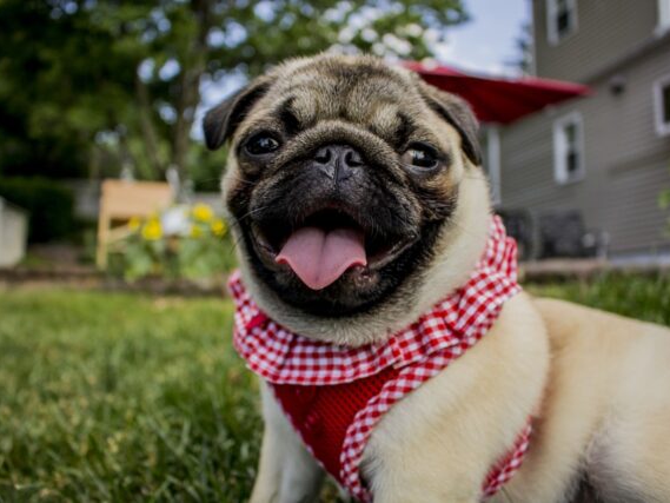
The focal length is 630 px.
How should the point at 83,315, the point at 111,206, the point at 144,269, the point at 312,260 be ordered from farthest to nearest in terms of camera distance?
1. the point at 111,206
2. the point at 144,269
3. the point at 83,315
4. the point at 312,260

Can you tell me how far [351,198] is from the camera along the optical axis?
165 cm

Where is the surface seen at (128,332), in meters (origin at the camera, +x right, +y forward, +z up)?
(-1.79, 5.46, -0.71)

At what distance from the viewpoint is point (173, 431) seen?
112 inches

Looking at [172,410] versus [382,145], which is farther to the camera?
[172,410]

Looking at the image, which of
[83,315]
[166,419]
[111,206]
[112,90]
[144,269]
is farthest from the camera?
[111,206]

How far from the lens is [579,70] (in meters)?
14.7

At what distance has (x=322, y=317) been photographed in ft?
6.06

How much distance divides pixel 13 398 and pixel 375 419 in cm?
264

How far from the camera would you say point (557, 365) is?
1.94 metres

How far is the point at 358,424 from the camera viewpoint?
5.50 ft

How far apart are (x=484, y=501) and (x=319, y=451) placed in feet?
1.64

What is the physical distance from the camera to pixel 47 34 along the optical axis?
6548mm

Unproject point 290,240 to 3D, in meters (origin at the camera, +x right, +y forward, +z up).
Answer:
(-0.13, 1.76, 0.03)

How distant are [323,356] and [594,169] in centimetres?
1376

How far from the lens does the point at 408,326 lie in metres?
1.83

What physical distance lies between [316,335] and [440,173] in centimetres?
60

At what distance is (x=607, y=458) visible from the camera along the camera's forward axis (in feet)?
5.83

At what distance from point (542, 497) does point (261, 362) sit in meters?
0.91

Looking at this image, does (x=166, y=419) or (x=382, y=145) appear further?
(x=166, y=419)

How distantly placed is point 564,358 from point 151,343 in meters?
3.75

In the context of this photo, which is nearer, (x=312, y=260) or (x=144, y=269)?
(x=312, y=260)

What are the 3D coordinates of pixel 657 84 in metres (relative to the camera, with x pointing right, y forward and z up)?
(6.45, 12.56, 3.34)
